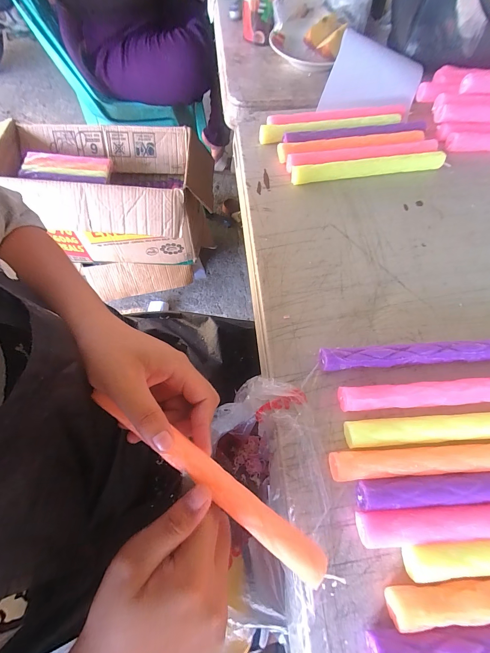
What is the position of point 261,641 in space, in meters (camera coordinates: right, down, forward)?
(0.019, 0.359, 0.313)

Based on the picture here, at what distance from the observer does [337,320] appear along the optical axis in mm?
285

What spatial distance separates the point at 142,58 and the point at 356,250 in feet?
2.79

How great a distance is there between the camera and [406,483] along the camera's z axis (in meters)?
0.21

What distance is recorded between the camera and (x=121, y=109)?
85.2cm

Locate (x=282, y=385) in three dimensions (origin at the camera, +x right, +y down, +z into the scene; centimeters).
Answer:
(3.5, 5.5, 25.7)

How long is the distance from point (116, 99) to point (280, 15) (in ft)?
2.02

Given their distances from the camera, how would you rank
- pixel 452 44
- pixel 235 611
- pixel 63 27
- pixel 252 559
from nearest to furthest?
pixel 235 611 → pixel 252 559 → pixel 452 44 → pixel 63 27

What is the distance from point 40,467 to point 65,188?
0.67 m

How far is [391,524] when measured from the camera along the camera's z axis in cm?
19.9

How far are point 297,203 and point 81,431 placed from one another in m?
0.33

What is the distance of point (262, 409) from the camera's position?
0.854ft

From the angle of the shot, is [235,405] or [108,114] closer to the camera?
[235,405]

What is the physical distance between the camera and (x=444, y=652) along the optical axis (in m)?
0.17

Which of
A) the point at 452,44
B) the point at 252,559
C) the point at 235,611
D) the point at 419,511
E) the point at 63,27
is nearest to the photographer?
the point at 419,511

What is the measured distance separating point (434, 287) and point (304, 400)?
19.3cm

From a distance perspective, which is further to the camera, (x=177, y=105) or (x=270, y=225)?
(x=177, y=105)

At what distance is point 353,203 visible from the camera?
34.3 centimetres

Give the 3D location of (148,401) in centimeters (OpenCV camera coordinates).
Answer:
(-6.5, 5.0, 18.5)

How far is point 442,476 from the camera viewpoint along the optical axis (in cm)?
21.4

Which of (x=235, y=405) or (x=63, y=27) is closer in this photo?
(x=235, y=405)

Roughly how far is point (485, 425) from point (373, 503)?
11.4 centimetres

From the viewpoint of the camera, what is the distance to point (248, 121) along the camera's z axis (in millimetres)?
412
